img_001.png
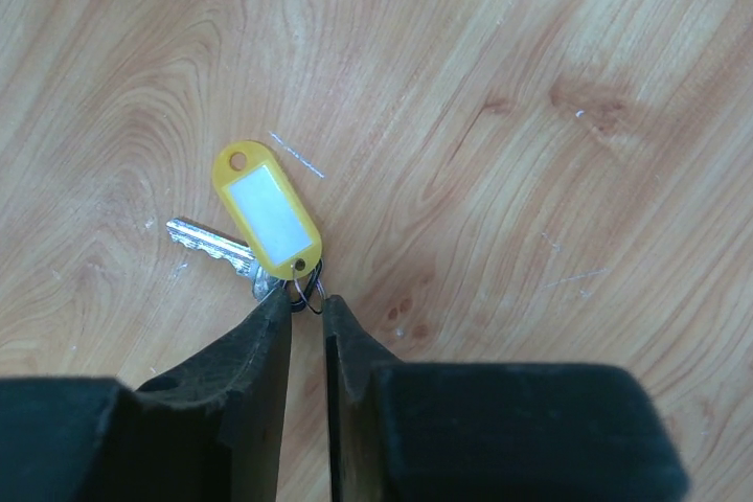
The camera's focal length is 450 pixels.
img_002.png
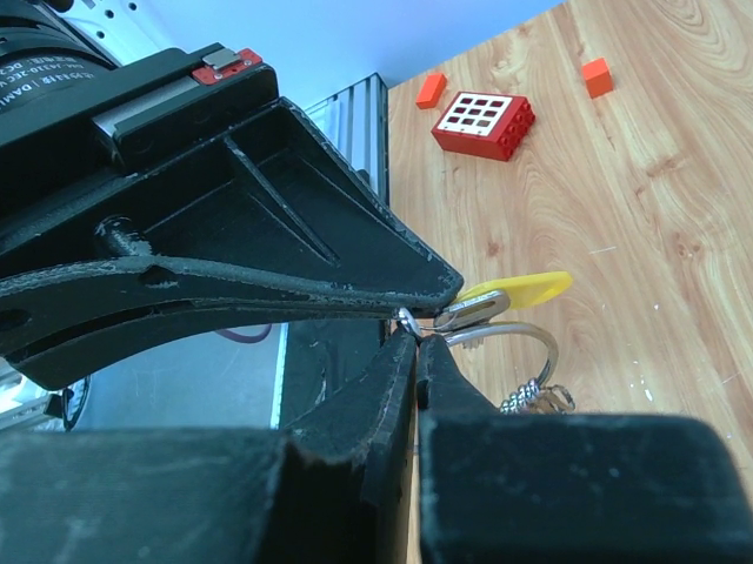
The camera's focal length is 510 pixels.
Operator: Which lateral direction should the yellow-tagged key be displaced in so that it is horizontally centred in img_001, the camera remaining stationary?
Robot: right
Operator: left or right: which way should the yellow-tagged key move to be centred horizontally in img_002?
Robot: left
